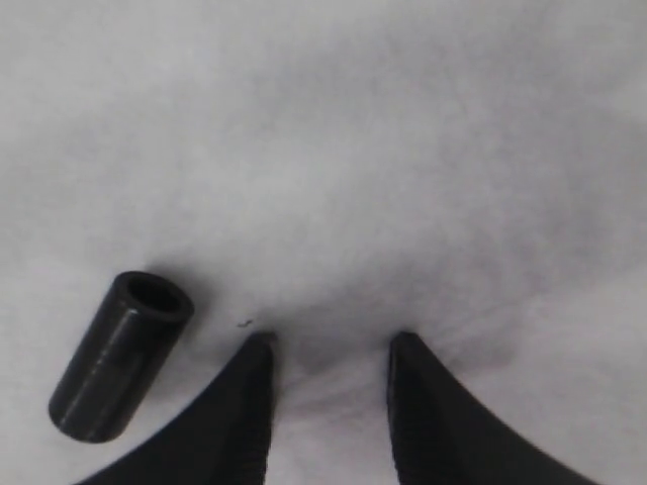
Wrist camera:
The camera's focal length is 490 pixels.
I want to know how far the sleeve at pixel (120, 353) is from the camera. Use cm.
approx. 9.7 cm
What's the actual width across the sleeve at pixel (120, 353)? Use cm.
approx. 1.6 cm
